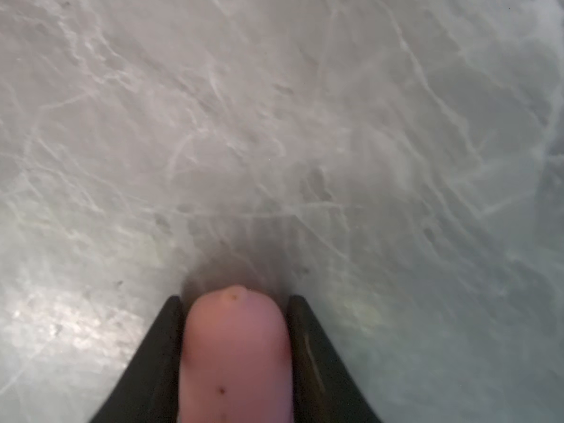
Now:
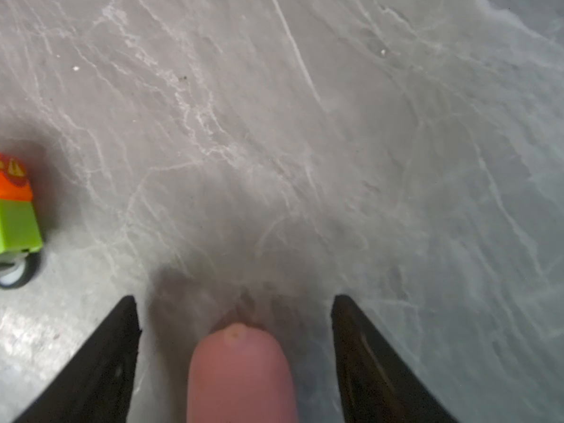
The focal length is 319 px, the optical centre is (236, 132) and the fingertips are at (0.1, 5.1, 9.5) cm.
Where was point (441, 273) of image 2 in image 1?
[365, 167]
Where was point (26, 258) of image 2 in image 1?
out of view
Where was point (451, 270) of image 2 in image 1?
[376, 163]
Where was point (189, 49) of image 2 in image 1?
out of view
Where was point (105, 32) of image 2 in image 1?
out of view
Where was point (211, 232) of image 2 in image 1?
[116, 163]
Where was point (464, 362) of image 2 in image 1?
[395, 253]
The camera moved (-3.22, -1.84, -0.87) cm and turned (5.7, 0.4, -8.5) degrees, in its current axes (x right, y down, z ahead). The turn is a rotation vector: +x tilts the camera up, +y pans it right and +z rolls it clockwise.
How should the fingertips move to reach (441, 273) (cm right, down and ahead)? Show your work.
Match in image 1: (365, 167)
Lens distortion: small
Corrected for the turn = (365, 167) rotated by (-5.7, -0.4, 8.5) degrees = (356, 218)
Shift in x = 356 − 441 = -85 px
Pixels from centre = 356 − 236 = 120 px
Depth = (focal length × move right − pixels from centre × move ahead) / shift = (319 × (-3.22) − 120 × (-0.87)) / (-85) = (-1027.18 − (-104.4)) / (-85) = -922.78 / (-85) = 10.9 cm
Right of the camera ≈ 7.0 cm
Down from the camera ≈ 4.5 cm
Offset = (right, down, depth) − fingertips = (7.0, 4.5, 10.9) − (0.1, 5.1, 9.5) = (6.9, -0.6, 1.4) cm
If I closed now, would that point be between the fingertips? no
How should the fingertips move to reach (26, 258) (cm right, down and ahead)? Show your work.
Match in image 1: out of view, so can't triangulate
Depth by eye ≈ 10.1 cm
Right of the camera ≈ -6.7 cm
Down from the camera ≈ 3.7 cm
Offset = (right, down, depth) − fingertips = (-6.7, 3.7, 10.1) − (0.1, 5.1, 9.5) = (-6.8, -1.4, 0.6) cm
If I closed now, would that point be between the fingertips? no
